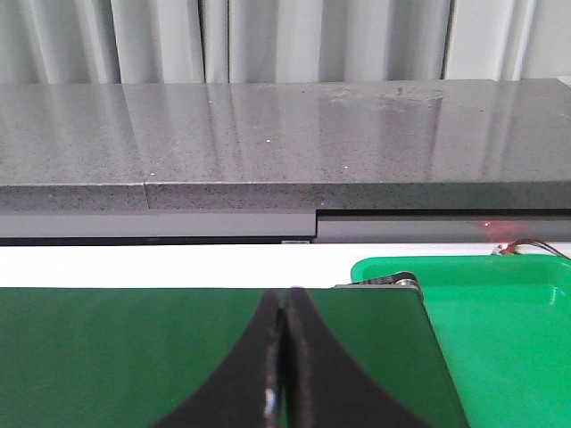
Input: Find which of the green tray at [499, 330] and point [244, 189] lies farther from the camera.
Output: Point [244, 189].
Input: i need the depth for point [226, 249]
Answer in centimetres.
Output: Roughly 59.9cm.
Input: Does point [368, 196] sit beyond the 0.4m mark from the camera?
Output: Yep.
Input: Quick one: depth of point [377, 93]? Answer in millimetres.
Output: Roughly 1003mm.
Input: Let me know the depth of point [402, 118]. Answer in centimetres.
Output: Roughly 81.9cm.
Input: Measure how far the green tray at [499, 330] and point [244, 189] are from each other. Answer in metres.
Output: Roughly 0.329m.
